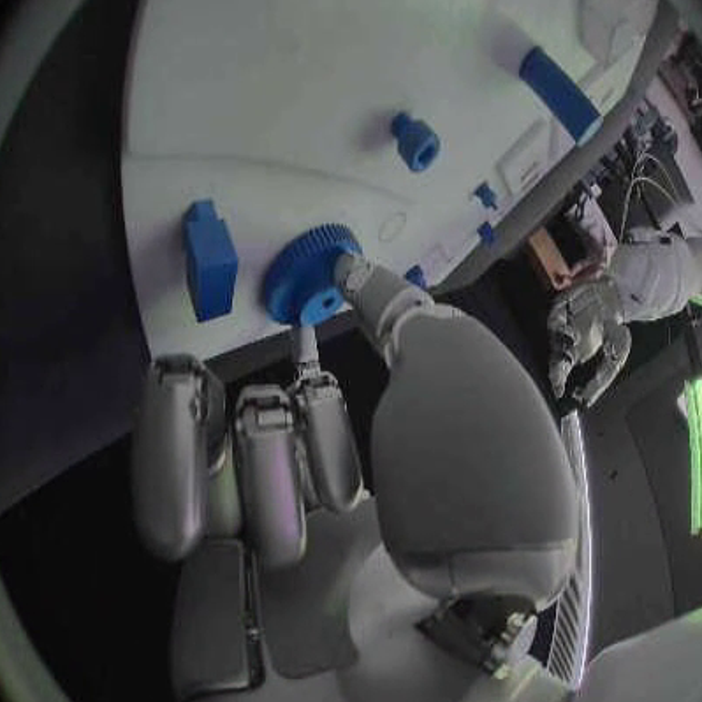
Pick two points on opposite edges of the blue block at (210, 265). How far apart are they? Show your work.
Physical size: about 3.3 cm
Opposite edges: (202, 199), (218, 318)
Apparent size = sqrt((218 - 202)^2 + (318 - 199)^2) = 120 px
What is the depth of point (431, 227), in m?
0.193
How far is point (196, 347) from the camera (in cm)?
11.6
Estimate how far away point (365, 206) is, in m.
0.119
